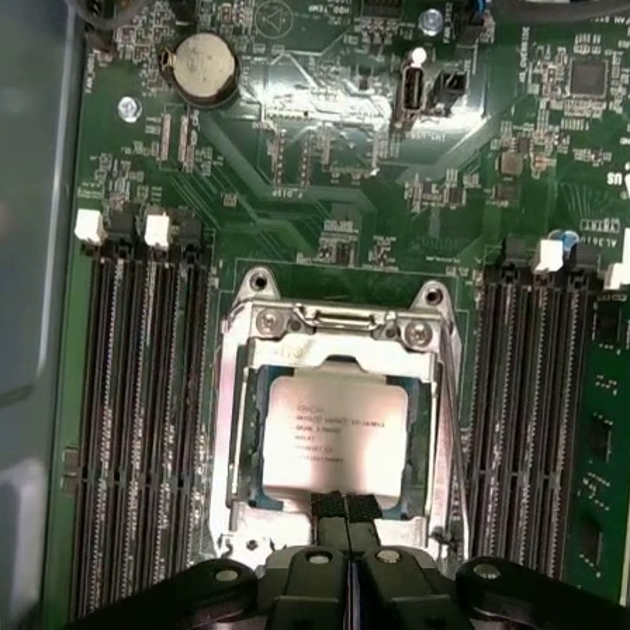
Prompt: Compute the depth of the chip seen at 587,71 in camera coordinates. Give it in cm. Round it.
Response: 18

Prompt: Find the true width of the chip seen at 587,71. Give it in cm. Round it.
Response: 1

